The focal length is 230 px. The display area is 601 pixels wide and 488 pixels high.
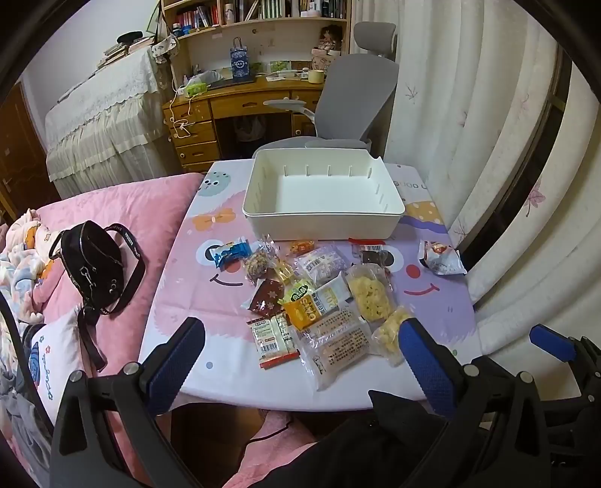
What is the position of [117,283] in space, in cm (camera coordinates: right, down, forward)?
(-55.4, 8.8, 54.1)

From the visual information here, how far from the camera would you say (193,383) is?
31.8cm

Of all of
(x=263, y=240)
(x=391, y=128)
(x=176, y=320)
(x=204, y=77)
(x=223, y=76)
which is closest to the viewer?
(x=176, y=320)

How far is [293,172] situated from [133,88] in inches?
55.46

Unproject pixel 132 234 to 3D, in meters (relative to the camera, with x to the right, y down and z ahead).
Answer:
(-0.609, -0.075, 0.687)

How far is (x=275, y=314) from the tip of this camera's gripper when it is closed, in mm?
260

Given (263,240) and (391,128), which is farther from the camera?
(391,128)

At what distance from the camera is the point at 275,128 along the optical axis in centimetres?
161.6

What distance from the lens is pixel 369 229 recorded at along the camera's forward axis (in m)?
0.45

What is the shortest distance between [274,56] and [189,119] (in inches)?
31.41

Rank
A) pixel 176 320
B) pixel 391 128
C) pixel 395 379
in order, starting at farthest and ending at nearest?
pixel 391 128 > pixel 176 320 > pixel 395 379

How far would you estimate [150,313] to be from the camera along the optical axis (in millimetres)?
390

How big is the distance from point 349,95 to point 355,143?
30.4cm

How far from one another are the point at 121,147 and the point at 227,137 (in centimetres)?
80.1

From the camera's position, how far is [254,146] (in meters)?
1.68

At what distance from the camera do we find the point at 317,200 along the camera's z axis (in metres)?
0.56

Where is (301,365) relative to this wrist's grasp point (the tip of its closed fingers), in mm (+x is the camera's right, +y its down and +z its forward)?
(3, 141, 211)

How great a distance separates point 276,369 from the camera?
1.107 feet

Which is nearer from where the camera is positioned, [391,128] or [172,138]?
[391,128]

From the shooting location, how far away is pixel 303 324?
1.180 feet

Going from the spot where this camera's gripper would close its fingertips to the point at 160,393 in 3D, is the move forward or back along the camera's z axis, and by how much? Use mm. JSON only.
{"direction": "back", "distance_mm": 66}

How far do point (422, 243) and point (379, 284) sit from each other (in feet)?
0.57

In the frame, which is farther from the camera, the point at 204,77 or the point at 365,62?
the point at 204,77

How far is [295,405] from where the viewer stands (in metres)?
0.30

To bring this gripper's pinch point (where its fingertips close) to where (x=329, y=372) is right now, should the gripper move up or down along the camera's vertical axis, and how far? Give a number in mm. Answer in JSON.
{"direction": "down", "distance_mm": 141}

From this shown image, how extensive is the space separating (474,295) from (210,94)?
1535 millimetres

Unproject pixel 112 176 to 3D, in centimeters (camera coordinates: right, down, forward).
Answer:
(-144.8, -60.3, 128.6)
